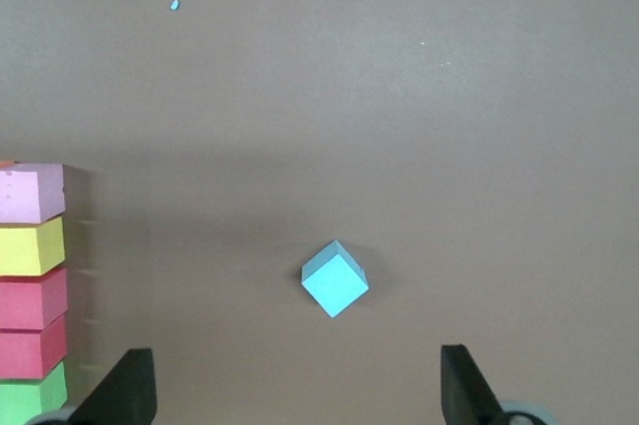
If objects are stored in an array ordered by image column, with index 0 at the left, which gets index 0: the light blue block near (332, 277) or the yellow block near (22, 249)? the yellow block
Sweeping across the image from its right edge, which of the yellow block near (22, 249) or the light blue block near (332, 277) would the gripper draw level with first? the light blue block
